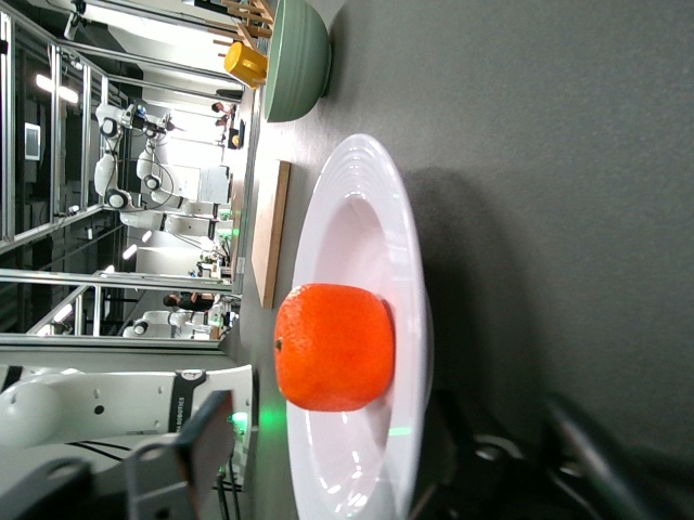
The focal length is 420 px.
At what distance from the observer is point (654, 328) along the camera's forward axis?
0.10 m

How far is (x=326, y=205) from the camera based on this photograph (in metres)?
0.27

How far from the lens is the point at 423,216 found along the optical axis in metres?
0.21

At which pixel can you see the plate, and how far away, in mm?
[358, 217], 245 mm

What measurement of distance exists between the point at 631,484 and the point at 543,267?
6.1 cm

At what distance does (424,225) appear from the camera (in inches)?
8.23

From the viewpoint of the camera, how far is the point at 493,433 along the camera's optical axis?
14.5cm

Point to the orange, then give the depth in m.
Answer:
[334,347], 0.188 m

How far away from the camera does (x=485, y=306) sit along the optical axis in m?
0.16

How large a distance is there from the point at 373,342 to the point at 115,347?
4.364ft

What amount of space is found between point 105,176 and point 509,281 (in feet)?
9.11

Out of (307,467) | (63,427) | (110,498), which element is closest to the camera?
(110,498)

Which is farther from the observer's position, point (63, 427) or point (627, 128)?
point (63, 427)

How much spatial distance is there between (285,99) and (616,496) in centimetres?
41.5

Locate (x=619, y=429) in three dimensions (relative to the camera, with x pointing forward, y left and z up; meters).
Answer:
(0.102, -0.066, -0.041)

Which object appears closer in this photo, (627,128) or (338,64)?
(627,128)

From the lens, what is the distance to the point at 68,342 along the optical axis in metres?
1.23

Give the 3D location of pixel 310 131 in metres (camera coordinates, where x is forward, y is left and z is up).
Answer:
(0.505, 0.048, 0.157)

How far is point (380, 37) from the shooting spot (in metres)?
0.30
